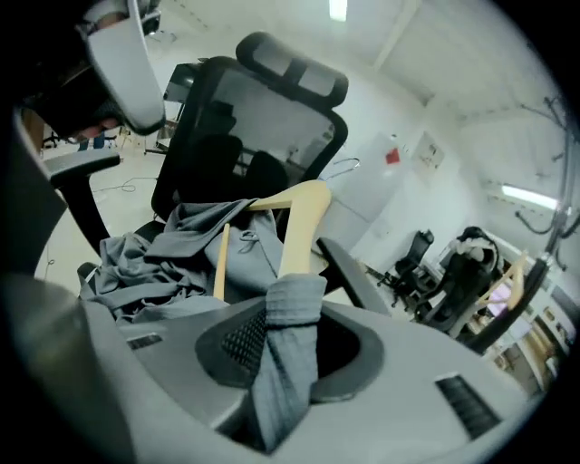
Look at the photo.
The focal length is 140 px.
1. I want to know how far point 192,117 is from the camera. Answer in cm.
Point 192,117 sits about 25.3cm away.
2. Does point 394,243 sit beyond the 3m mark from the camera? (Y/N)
N
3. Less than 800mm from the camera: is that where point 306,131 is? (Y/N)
Y
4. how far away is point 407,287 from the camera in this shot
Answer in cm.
About 181.9cm from the camera.
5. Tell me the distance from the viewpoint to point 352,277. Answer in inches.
Approximately 10.1in.
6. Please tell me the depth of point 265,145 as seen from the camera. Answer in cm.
36.0cm from the camera.
